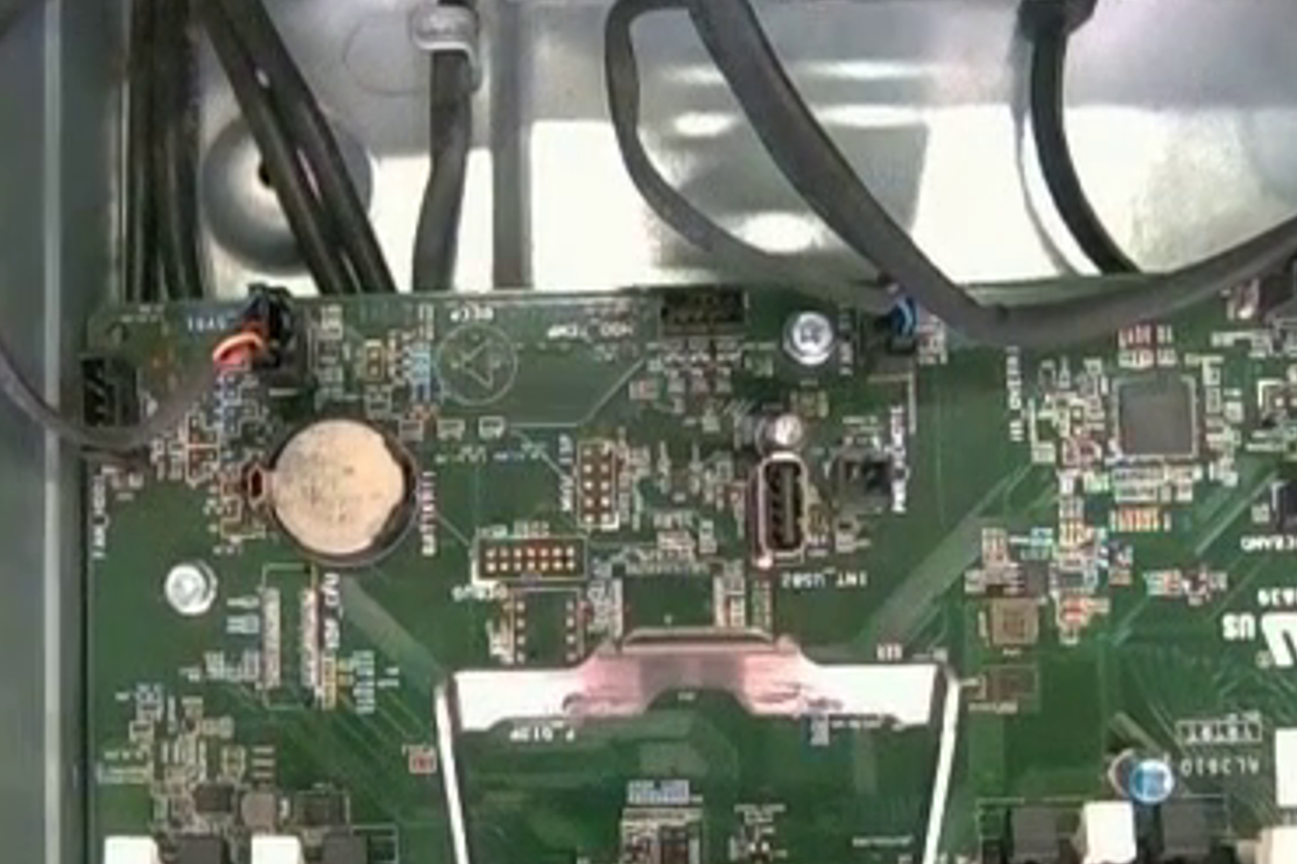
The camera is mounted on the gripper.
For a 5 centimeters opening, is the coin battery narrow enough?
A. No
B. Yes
B
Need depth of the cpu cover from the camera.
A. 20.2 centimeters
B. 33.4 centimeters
A
